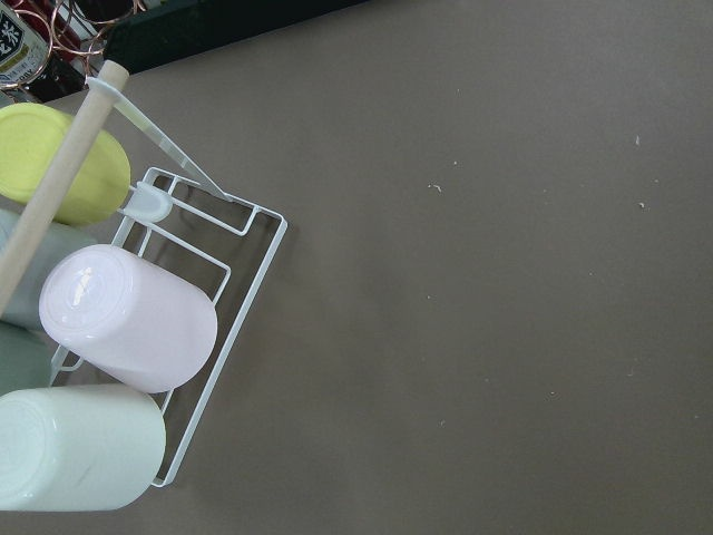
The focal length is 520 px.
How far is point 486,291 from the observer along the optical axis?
0.406 m

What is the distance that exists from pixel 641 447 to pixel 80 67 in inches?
24.83

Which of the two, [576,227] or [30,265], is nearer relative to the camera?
[30,265]

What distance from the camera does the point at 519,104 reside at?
0.437 m

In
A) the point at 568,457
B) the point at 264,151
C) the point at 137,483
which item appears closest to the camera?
the point at 137,483

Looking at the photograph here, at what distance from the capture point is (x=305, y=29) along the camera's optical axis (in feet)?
1.565

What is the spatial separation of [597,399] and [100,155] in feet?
1.261

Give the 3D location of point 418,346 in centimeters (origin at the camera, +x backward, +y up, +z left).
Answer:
(-40.2, -5.9, -4.8)

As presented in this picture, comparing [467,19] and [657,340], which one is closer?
[657,340]

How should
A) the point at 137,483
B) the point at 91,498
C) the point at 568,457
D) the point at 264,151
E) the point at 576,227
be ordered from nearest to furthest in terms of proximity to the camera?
the point at 91,498
the point at 137,483
the point at 568,457
the point at 576,227
the point at 264,151

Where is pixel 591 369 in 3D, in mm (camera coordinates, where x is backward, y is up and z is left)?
(-384, -73, -174)

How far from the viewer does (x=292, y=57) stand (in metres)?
0.472

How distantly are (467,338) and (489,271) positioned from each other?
56 millimetres

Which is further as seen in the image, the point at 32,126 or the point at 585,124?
the point at 585,124

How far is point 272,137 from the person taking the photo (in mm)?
456

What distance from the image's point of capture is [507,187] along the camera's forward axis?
0.422 meters

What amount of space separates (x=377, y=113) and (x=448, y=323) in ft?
0.629

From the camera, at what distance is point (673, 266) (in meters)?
0.394

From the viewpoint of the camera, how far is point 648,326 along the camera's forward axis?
386 millimetres

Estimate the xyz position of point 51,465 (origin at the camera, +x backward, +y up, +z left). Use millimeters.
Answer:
(-252, -95, 149)

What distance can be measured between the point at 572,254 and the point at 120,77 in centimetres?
33.4

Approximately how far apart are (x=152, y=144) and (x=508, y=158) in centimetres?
31.5

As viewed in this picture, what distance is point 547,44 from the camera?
0.446m
